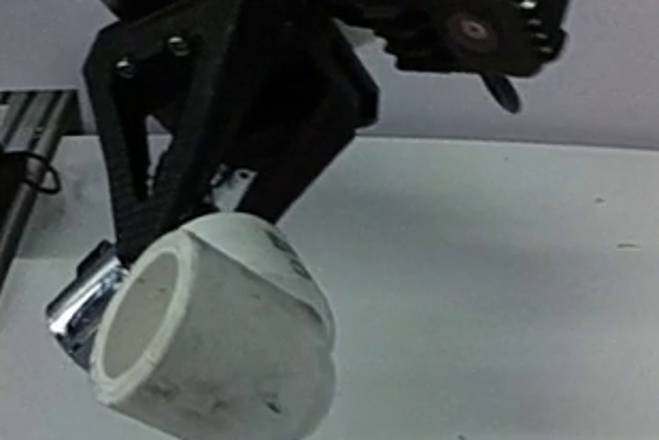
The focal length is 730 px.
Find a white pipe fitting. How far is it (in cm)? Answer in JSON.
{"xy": [213, 351], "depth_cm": 12.0}
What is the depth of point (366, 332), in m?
0.517
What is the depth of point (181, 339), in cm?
11.7
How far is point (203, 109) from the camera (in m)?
0.193
